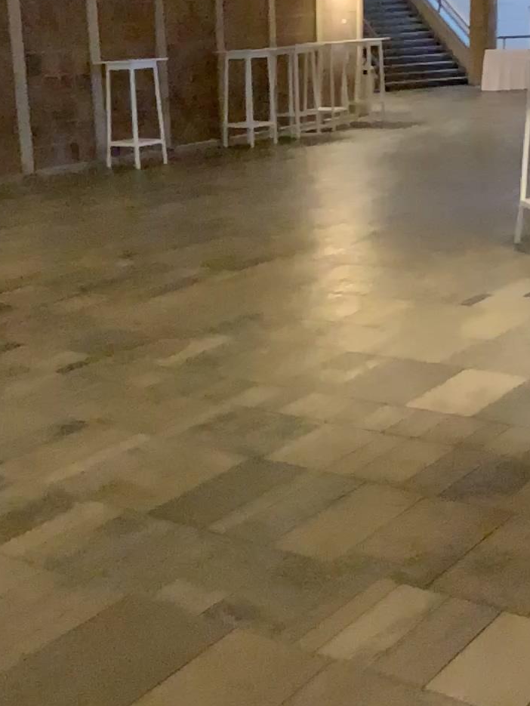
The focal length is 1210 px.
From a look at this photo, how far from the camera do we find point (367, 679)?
285cm

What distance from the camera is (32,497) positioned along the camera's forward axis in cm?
395

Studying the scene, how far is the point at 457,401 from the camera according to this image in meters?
4.81

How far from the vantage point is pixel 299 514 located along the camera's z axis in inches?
149

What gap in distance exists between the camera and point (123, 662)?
2.94m

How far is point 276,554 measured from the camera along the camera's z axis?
351 cm

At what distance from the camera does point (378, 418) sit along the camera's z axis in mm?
4652
